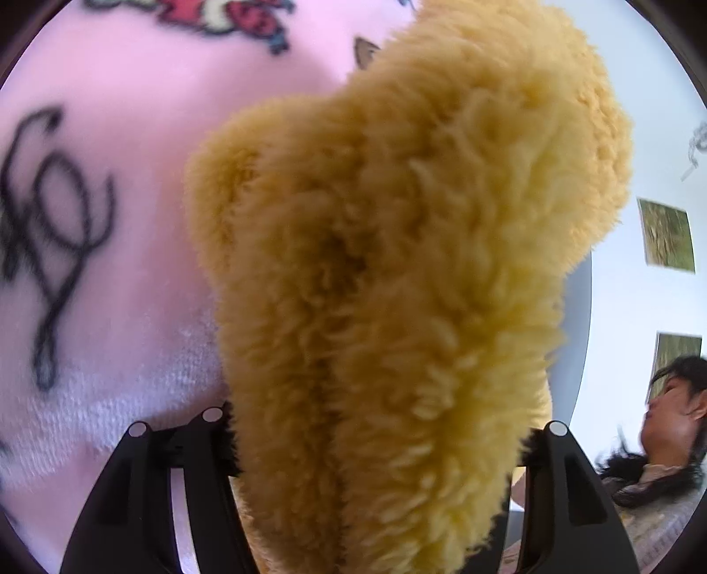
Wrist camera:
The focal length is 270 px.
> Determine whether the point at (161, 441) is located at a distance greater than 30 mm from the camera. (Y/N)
Y
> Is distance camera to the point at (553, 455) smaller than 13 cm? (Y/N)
Y
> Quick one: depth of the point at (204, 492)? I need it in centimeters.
4.5 cm
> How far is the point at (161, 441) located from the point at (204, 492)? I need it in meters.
0.029 m
